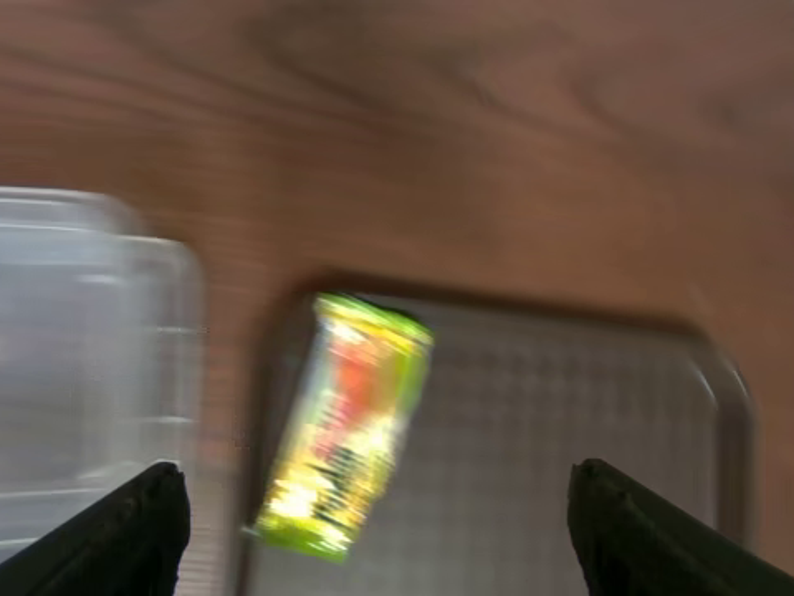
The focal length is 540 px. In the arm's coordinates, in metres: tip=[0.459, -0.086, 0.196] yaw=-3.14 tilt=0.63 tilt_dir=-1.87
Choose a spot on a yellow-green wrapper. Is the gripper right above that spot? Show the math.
Yellow-green wrapper: pixel (363, 378)
Where the gripper would land: (292, 414)
Error right in the picture ≈ 0.035 m
Error up in the picture ≈ 0.019 m
Picture right, in the arm's axes = (cos(yaw), sin(yaw)) = (cos(-3.14), sin(-3.14)) = (-1.000, -0.002)
Picture up, in the arm's axes = (-sin(yaw), cos(yaw)) = (0.002, -1.000)
Move = error right * picture right + error up * picture up = 0.035 * (-1.000, -0.002) + 0.019 * (0.002, -1.000) = (-0.035, -0.019) m
Target = tip + move = (0.459, -0.086) + (-0.035, -0.019) = (0.424, -0.105) m
Length of the move = sqrt((-0.035)^2 + (-0.019)^2) = 0.040 m
Lined up (within 0.02 m)? 0.040 >= 0.02, so no
